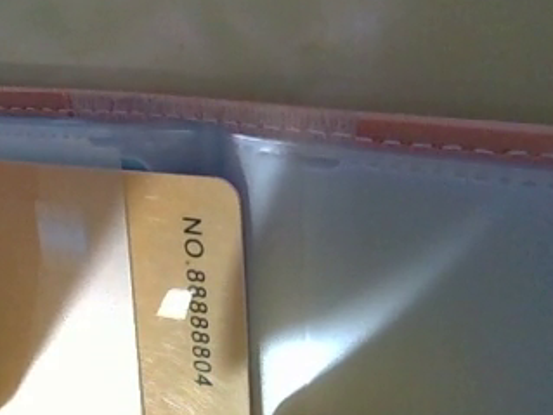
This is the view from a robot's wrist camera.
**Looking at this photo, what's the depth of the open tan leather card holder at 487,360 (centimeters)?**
~8.3 centimeters

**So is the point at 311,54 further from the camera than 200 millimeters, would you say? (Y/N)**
N

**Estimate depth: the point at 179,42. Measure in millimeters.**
~88 millimeters

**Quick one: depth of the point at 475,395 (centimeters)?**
~8.5 centimeters

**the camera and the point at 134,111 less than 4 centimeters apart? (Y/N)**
N

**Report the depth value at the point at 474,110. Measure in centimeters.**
~7.6 centimeters

